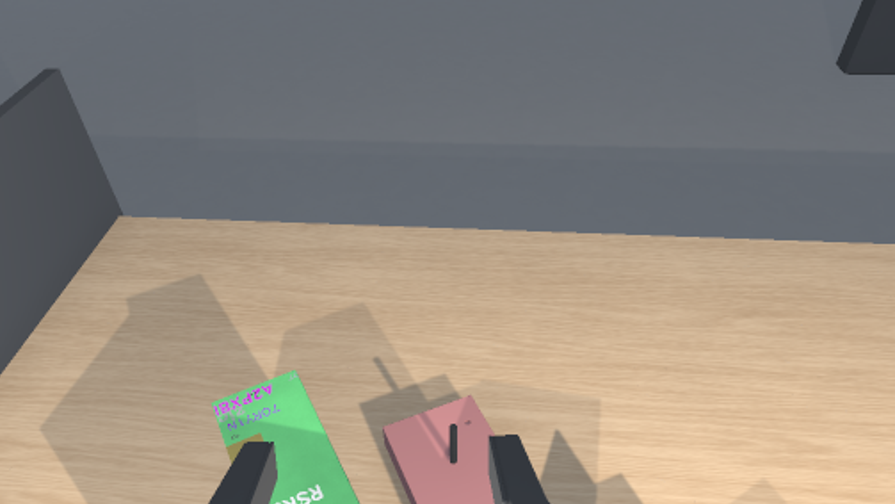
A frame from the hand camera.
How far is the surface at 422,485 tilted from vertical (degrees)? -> 89
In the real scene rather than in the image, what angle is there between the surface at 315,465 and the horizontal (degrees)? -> 0
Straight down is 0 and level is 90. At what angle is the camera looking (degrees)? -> 50
